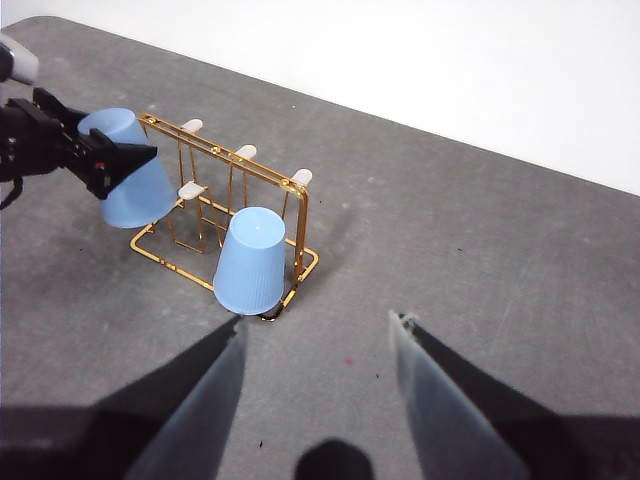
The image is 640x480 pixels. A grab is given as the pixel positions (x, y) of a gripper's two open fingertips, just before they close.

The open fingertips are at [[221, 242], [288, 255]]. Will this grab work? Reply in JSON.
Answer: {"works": true}

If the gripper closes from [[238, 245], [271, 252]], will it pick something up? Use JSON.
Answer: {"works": false, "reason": "too_narrow"}

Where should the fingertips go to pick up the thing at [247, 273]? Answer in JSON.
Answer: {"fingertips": [[214, 251], [293, 251]]}

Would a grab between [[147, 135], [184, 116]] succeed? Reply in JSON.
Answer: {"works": false, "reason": "finger_hits_object"}

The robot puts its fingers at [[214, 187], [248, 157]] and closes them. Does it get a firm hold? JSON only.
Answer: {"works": true}

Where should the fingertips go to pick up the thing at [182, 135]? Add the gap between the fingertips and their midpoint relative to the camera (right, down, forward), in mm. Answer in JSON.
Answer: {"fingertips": [[213, 190], [252, 156]], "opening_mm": 74, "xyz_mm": [-107, -75, 514]}

